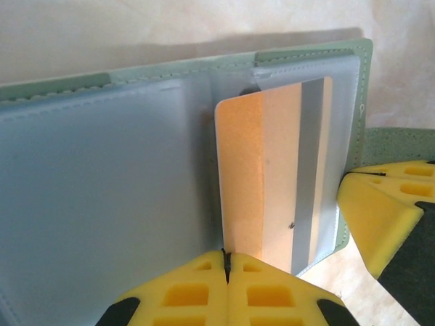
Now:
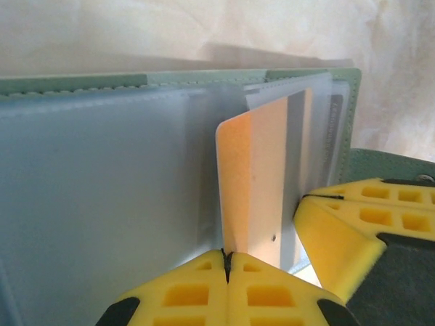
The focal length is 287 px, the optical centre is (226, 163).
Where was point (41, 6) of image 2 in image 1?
out of view
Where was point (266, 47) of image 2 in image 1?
[228, 31]
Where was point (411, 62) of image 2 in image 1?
[432, 31]
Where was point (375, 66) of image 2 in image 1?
[381, 40]
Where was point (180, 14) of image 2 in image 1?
[109, 4]
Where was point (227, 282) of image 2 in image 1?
on the gripper
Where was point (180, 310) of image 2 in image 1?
on the gripper
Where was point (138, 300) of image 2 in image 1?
on the gripper
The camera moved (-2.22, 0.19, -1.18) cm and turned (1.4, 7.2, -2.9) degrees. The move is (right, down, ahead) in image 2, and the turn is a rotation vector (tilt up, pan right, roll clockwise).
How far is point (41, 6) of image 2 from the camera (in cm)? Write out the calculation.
Match in image 1: out of view, so can't triangulate
Estimated depth ≈ 5.9 cm
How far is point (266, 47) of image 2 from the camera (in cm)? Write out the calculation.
Match in image 1: (228, 31)
Lens distortion: small
Without the rotation = (228, 31) rotated by (-1.4, -7.2, 2.9) degrees = (198, 38)
Shift in x = 198 - 266 = -68 px
Pixels from centre = 198 - 226 = -28 px
Depth = (focal length * move right - pixels from centre * move ahead) / shift = (287 * (-2.22) - (-28) * (-1.18)) / (-68) = (-637.14 - 33.04) / (-68) = -670.18 / (-68) = 9.9 cm
